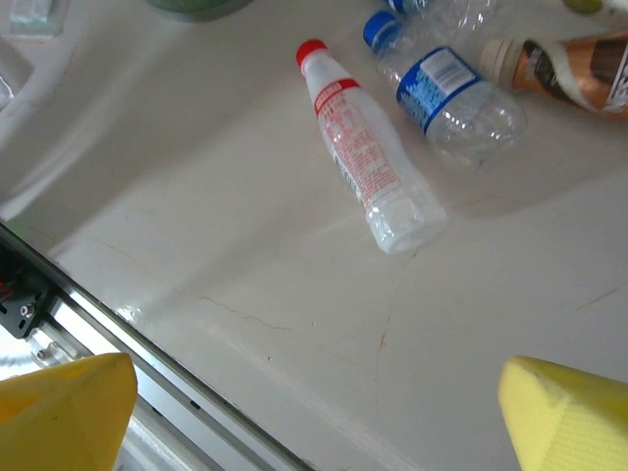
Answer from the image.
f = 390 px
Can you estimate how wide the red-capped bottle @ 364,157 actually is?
A gripper closing on the red-capped bottle @ 364,157 needs an opening of about 5.1 centimeters.
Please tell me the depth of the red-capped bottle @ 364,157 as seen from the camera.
From the lens, the red-capped bottle @ 364,157 is about 28.2 centimeters away.
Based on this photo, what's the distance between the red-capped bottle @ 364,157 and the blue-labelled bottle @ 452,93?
The red-capped bottle @ 364,157 and the blue-labelled bottle @ 452,93 sit about 7.5 centimeters from each other.
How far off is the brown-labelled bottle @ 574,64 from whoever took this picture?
Looking through the camera, the brown-labelled bottle @ 574,64 is about 26.1 centimeters away.
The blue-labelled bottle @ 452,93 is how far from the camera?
Looking through the camera, the blue-labelled bottle @ 452,93 is about 26.9 centimeters away.
